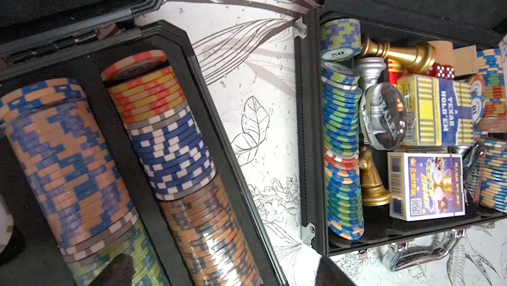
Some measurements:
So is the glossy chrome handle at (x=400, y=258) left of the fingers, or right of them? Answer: Right
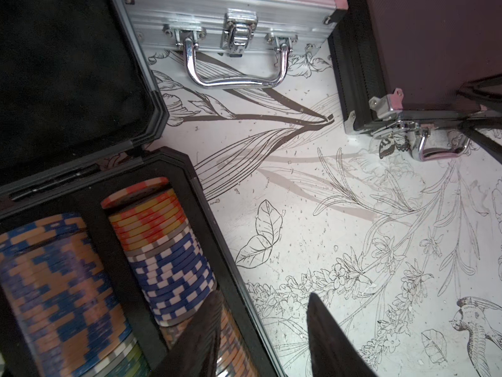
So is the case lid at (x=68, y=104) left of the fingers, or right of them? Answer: Left
